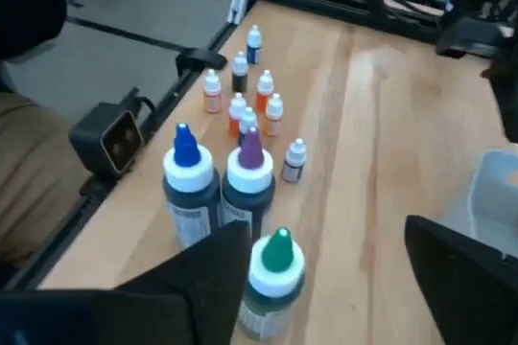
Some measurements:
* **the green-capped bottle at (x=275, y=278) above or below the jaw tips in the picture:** below
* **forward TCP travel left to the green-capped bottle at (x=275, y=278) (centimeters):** 2.4
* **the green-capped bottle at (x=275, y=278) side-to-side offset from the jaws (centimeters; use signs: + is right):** -2.2
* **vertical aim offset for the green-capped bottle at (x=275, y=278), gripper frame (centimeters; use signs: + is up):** -4.2
